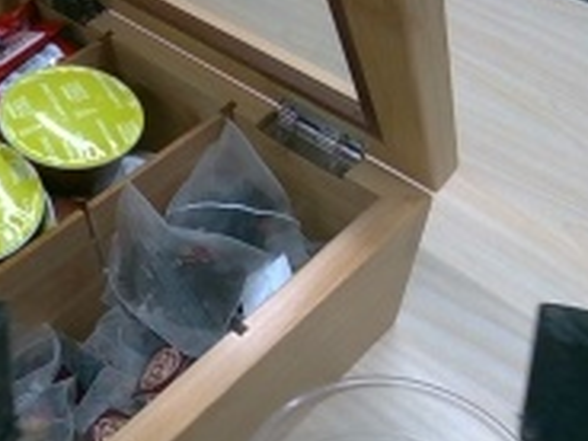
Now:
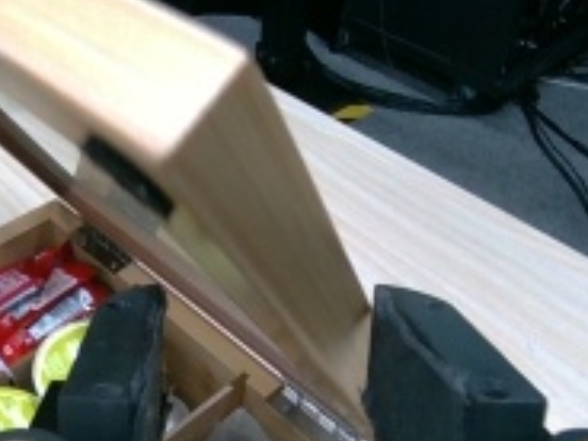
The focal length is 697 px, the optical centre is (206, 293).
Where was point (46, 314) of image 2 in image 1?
[13, 71]
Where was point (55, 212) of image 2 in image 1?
out of view
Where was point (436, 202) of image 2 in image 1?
out of view
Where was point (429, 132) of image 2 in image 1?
out of view
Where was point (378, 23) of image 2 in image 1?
out of view
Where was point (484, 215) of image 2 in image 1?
out of view
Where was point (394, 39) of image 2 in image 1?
out of view
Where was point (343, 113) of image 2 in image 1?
out of view
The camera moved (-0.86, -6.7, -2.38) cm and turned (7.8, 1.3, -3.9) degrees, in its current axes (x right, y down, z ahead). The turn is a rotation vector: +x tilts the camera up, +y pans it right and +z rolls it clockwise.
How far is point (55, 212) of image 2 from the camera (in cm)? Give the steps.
Match in image 1: out of view, so can't triangulate
Depth ≈ 35.7 cm
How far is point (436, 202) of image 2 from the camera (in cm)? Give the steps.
Match in image 1: out of view, so can't triangulate
Depth ≈ 48.7 cm
